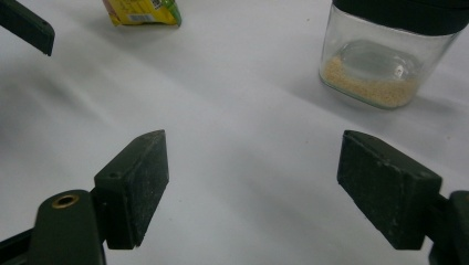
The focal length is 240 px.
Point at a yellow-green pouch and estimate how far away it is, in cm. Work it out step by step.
Pixel: (143, 12)
Endpoints: (108, 13), (179, 13)
Size in pixels = 179 - 108 = 71 px
Actual size ~ 8.4 cm
Depth = focal length * actual size / size in pixels = 240 * 8.4 / 71 = 28.4 cm
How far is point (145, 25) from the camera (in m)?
0.30
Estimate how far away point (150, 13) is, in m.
0.27
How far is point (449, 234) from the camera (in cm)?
5.9
